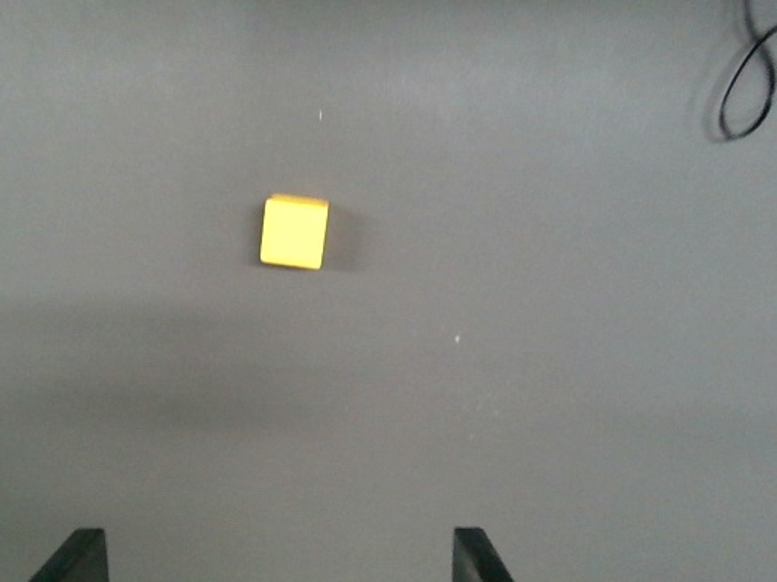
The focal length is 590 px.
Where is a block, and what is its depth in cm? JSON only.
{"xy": [294, 220], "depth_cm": 47.4}
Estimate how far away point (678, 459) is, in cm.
57.6
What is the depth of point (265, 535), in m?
0.622
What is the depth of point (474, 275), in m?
0.531
